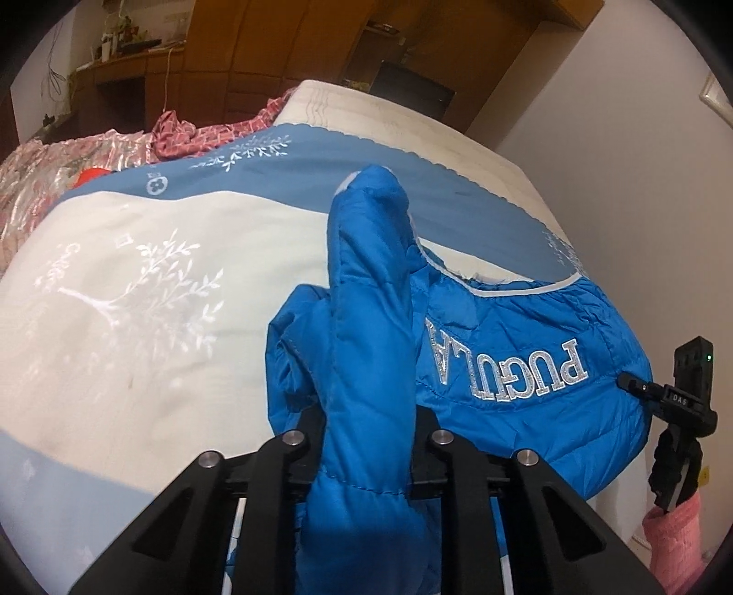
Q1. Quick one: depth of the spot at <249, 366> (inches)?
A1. Looks like 8.7in.

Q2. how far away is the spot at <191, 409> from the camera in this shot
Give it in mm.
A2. The spot at <191, 409> sits about 184mm away.

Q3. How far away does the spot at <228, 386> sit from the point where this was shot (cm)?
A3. Roughly 20.6cm from the viewpoint.

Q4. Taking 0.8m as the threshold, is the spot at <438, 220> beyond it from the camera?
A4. no

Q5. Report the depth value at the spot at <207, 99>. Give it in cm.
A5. 125.4cm or so.

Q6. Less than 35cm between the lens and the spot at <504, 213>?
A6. no

